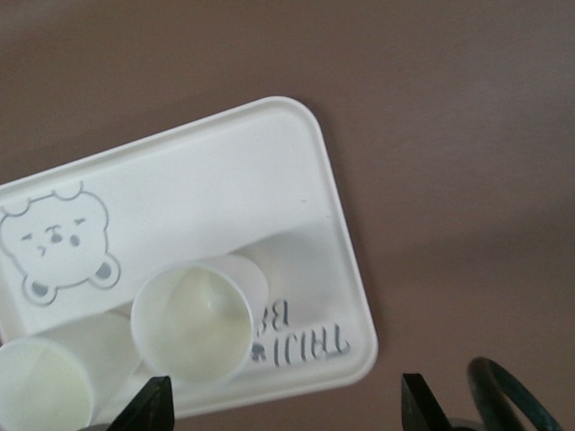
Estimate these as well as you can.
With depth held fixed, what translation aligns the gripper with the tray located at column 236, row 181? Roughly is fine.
Left 0.04 meters, up 0.09 meters
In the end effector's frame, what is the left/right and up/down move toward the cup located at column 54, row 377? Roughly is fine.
Left 0.17 meters, down 0.05 meters
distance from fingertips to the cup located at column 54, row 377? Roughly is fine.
0.20 meters
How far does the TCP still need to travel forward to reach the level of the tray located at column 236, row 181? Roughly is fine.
0.14 meters
